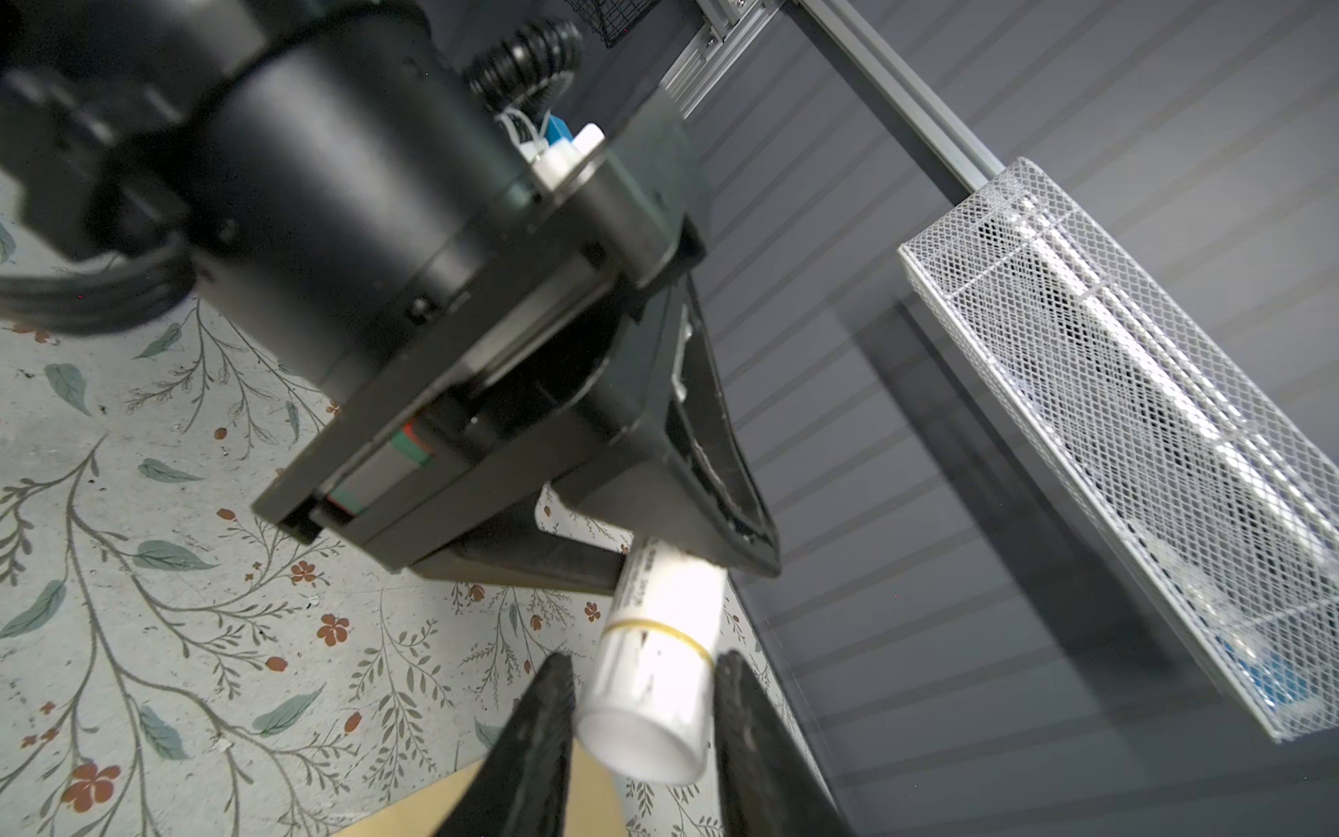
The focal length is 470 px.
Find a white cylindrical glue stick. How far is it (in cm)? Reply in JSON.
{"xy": [644, 710], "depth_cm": 8.2}
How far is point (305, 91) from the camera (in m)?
0.061
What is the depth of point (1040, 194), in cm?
36.7
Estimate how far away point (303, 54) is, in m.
0.061
